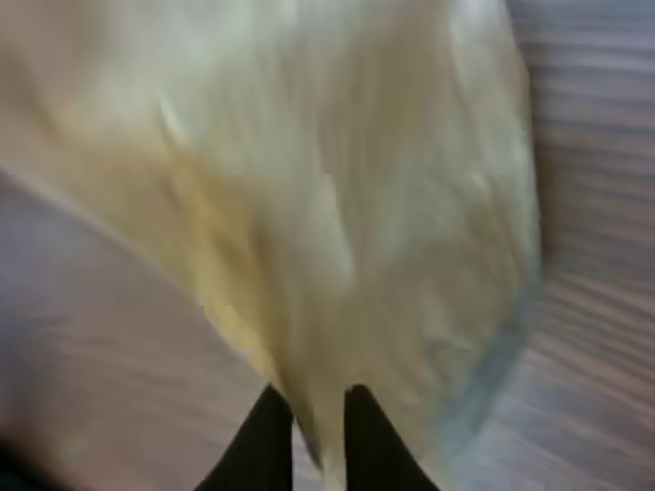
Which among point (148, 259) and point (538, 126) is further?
point (148, 259)

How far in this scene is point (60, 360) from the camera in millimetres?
372

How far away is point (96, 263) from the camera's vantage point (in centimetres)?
31.5

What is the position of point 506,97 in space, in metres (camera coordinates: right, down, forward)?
(0.069, -0.057, 0.168)

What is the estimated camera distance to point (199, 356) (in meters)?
0.297

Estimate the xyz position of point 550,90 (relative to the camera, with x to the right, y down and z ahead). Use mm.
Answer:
(86, -60, 169)

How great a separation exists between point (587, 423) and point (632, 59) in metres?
0.155

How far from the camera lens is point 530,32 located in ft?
0.546

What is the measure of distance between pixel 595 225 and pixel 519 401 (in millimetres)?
92

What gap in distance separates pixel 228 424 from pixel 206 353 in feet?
0.179

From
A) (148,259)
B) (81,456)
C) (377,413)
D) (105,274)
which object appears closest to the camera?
(377,413)

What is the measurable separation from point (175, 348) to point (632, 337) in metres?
0.264

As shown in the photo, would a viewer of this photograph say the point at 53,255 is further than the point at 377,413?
Yes

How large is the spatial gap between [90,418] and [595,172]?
1.350ft

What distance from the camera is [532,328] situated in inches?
7.81

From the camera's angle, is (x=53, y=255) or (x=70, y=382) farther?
(x=70, y=382)

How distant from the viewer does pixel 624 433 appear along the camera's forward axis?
19.5 cm

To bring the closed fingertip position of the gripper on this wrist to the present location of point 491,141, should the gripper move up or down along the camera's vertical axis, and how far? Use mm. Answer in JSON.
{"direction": "up", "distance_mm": 75}

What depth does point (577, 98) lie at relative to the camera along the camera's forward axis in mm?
166

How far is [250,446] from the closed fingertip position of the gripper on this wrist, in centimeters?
3.1

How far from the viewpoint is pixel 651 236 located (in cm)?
16.9

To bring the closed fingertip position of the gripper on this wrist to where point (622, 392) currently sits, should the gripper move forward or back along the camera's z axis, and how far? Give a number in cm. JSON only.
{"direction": "forward", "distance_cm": 9.5}

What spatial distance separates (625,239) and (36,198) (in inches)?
14.29

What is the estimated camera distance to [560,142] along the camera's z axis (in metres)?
0.172

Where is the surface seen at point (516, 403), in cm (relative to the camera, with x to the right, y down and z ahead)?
(9.1, 7.6, 21.2)

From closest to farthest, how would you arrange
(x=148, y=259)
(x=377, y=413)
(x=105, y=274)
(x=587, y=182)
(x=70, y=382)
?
1. (x=377, y=413)
2. (x=587, y=182)
3. (x=148, y=259)
4. (x=105, y=274)
5. (x=70, y=382)

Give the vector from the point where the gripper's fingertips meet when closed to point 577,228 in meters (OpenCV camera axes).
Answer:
(0.102, -0.041, 0.084)
